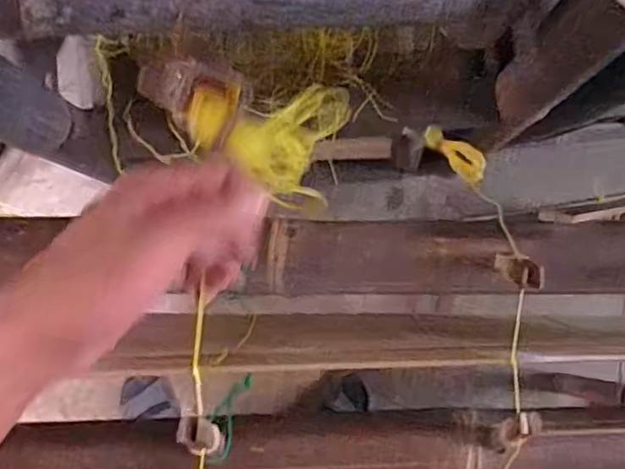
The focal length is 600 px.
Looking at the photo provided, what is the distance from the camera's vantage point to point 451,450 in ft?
1.276

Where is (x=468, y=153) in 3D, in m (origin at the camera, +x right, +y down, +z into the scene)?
(0.138, -0.071, 0.518)

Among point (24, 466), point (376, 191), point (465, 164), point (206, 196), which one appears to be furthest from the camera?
point (376, 191)

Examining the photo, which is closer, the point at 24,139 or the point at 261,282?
the point at 261,282

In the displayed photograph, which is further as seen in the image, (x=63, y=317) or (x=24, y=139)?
(x=24, y=139)

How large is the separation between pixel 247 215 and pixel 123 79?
553mm

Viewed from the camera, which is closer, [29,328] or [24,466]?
[29,328]

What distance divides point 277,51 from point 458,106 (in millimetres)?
246

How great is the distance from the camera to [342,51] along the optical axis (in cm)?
74.6

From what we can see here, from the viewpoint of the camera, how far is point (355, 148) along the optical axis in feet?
3.140

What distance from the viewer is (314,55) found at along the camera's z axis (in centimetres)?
75.6

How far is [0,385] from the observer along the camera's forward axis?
237 millimetres

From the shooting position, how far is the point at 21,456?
385mm

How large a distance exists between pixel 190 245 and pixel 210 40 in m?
0.576

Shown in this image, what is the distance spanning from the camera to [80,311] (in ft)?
0.780

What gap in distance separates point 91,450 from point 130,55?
50.9 cm

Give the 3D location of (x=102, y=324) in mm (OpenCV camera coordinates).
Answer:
(-83, 36, 246)

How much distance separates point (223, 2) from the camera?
44.4 centimetres

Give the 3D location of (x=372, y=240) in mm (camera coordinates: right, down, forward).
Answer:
(43, 4, 421)

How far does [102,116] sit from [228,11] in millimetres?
352

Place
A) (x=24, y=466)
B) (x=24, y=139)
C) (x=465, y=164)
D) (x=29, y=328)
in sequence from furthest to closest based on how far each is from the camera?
(x=24, y=139) → (x=465, y=164) → (x=24, y=466) → (x=29, y=328)

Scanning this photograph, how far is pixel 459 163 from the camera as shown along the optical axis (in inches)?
20.66
